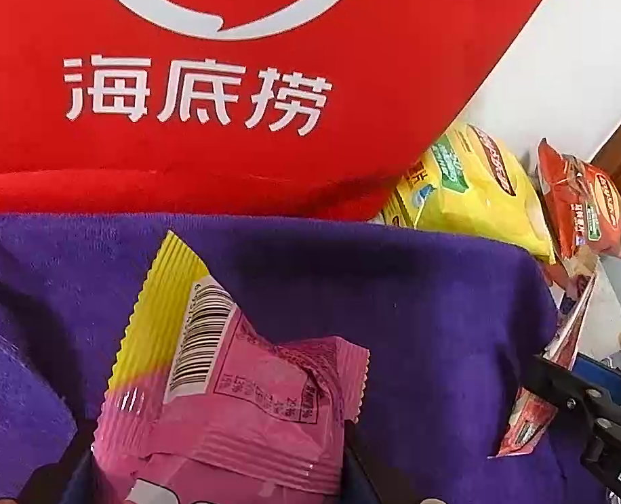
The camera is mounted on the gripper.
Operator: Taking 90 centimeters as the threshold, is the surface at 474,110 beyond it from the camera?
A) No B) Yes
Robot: A) No
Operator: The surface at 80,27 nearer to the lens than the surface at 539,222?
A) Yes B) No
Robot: A) Yes
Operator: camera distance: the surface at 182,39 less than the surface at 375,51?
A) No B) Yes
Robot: B) Yes
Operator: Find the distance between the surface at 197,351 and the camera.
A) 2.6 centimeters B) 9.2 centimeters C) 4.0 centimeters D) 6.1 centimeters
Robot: B) 9.2 centimeters
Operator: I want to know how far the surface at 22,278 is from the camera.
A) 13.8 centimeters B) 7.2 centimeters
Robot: A) 13.8 centimeters
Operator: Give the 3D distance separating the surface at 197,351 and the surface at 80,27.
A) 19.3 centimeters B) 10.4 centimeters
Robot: B) 10.4 centimeters
